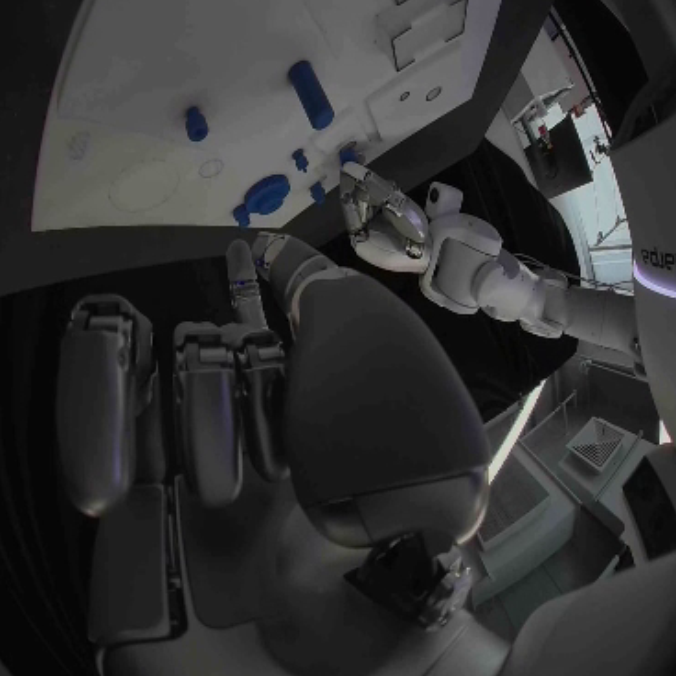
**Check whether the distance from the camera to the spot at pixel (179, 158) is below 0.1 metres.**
No.

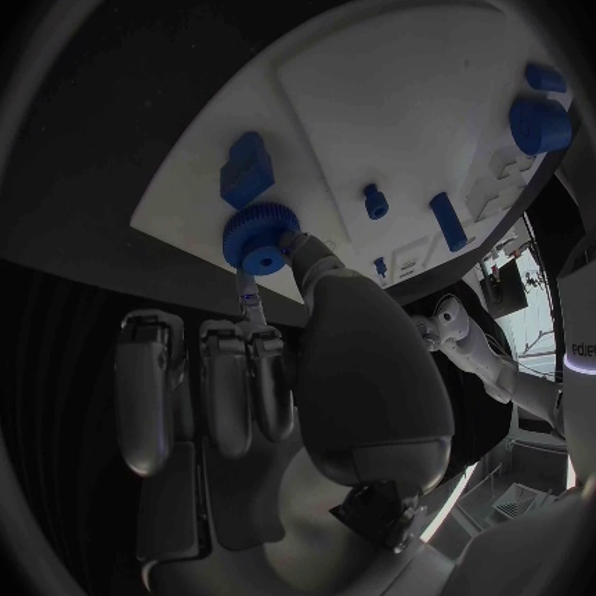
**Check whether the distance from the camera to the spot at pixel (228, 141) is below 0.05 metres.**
No.

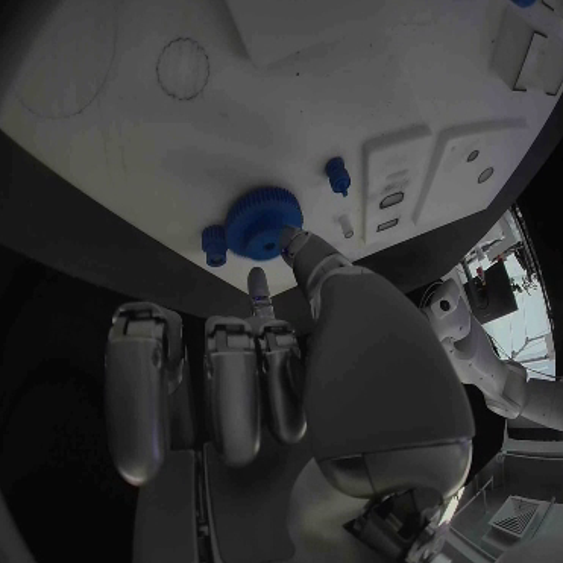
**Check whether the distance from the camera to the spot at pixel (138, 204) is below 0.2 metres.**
Yes.

